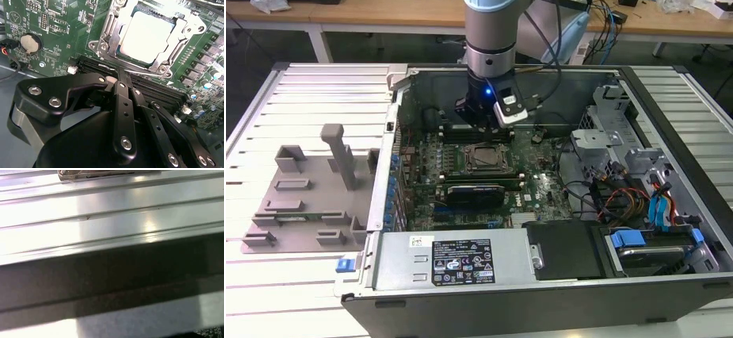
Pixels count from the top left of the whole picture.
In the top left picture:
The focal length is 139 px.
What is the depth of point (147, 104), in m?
0.116
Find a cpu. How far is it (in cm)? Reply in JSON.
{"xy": [149, 35], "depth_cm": 13.5}
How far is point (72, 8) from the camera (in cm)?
13.5
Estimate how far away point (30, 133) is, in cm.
6.6
